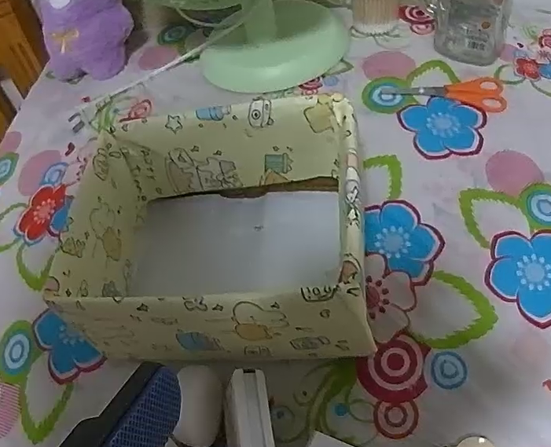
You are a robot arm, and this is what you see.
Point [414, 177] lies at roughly 40.1 cm from the camera.
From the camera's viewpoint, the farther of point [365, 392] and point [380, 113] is point [380, 113].
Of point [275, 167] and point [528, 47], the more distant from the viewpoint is point [528, 47].
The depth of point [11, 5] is 55.3 cm.
